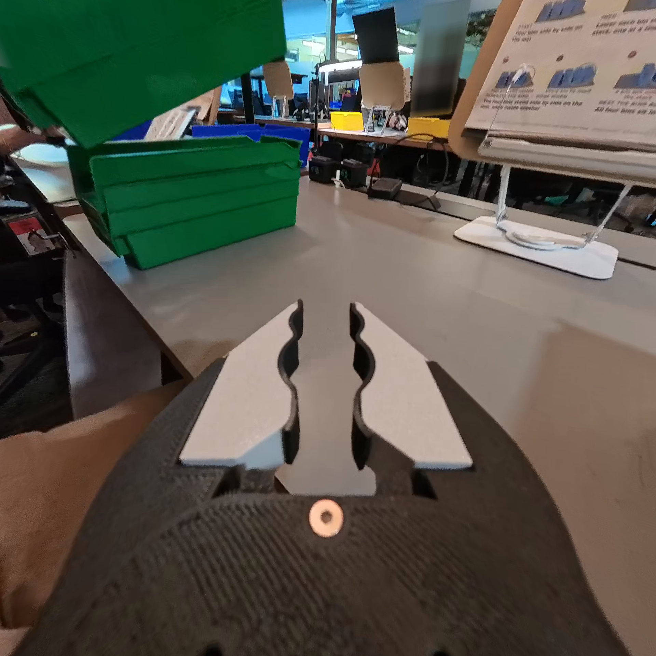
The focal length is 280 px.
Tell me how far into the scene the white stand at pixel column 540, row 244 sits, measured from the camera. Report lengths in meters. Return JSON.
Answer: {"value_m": 0.450}
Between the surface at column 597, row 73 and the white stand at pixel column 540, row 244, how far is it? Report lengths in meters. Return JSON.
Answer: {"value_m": 0.209}
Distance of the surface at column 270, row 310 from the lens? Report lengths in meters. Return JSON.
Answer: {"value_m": 0.304}
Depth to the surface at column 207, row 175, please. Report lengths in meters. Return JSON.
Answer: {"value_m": 0.351}
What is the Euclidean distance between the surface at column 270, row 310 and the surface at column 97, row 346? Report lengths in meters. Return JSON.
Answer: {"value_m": 0.610}
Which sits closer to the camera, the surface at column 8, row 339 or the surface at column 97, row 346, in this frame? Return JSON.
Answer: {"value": "surface at column 97, row 346"}
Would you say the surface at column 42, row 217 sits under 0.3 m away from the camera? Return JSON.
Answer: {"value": false}
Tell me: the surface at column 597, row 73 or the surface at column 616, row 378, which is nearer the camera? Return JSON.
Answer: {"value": "surface at column 616, row 378"}
